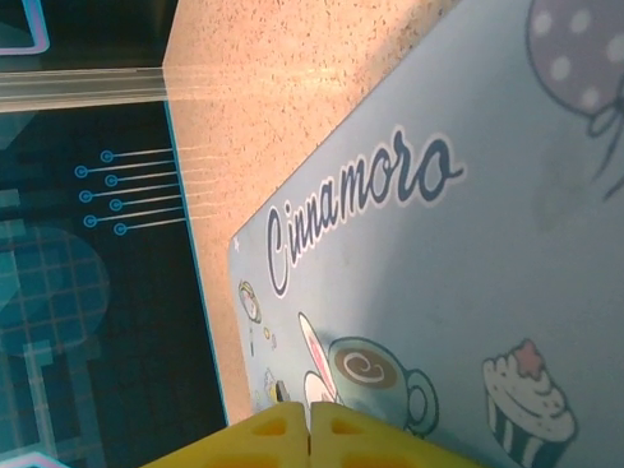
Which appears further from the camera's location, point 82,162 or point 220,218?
point 82,162

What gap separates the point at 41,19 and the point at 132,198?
10.45 inches

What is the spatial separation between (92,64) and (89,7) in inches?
5.74

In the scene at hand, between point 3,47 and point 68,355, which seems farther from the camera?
point 68,355

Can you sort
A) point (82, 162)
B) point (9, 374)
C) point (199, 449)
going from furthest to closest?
point (82, 162) > point (9, 374) > point (199, 449)

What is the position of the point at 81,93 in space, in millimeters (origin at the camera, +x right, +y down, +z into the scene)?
(-331, -201, 710)

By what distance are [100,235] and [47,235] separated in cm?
6.9

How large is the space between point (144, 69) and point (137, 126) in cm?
8.5

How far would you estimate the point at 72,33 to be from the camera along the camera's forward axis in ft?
2.00

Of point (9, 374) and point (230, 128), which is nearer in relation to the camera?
point (230, 128)

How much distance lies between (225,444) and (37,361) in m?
0.71

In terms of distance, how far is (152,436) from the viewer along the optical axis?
714 millimetres

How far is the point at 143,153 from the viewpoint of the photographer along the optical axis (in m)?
0.76

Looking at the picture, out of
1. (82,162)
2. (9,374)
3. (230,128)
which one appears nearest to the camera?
(230,128)

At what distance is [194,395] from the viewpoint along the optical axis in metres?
0.74

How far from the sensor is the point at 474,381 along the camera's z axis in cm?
7.4

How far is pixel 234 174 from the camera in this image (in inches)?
17.73

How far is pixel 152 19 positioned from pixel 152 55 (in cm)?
9.5

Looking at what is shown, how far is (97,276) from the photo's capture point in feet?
2.34

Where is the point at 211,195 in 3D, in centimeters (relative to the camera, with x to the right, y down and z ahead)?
(-11.0, -4.2, 54.5)

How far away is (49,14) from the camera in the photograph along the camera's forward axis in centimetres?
56.0

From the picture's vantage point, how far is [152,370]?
72.6 cm

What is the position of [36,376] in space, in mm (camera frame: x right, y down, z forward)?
(-377, 195, 668)
